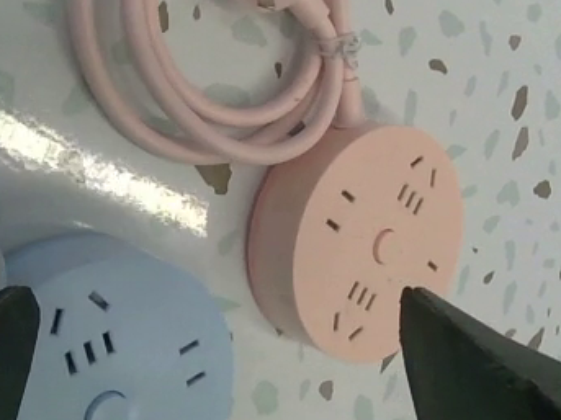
1. Distance from point x=85, y=291 to the blue round socket at x=112, y=411?
approximately 4.0cm
2. Distance from point x=149, y=41 to the pink round socket at x=359, y=226?
approximately 10.7cm
3. Distance from point x=244, y=234 to point x=460, y=74?
approximately 14.7cm
4. Distance from point x=341, y=249 to point x=0, y=211?
approximately 12.3cm
5. The pink round socket at x=359, y=226 nearer to the lens than the blue round socket at x=112, y=411? Answer yes or no.
no
